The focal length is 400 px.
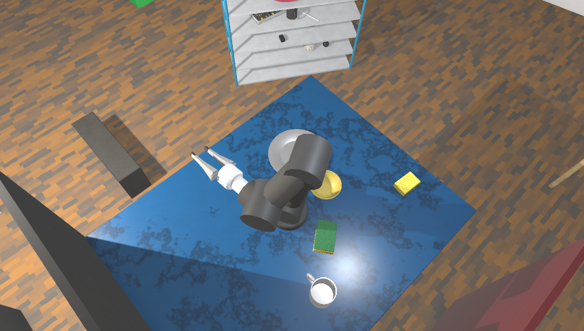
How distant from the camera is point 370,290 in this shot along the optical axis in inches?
52.92

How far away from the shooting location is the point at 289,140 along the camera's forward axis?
63.54 inches

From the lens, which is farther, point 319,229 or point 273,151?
point 273,151

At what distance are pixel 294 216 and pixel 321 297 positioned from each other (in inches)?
11.06

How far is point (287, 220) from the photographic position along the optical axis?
1375 mm

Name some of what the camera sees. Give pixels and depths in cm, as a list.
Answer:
- mug (321, 292): 133.3 cm
- sponge (325, 236): 139.2 cm
- bowl (328, 187): 152.1 cm

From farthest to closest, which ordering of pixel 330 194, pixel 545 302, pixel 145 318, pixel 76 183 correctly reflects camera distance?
1. pixel 76 183
2. pixel 330 194
3. pixel 145 318
4. pixel 545 302

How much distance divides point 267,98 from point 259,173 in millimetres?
1248

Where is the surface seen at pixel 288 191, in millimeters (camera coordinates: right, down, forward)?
(-8, 71, 1097)

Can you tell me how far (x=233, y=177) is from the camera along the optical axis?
1173mm

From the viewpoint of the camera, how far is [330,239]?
138.7cm

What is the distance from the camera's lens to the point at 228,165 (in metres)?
1.191

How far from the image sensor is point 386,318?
204.5 cm

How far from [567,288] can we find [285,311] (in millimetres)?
1723

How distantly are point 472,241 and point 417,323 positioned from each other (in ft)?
1.892

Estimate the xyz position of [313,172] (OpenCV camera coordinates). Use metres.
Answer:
(0.055, 0.017, 1.041)

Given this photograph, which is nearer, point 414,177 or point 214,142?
point 414,177

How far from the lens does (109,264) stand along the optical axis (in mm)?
1360
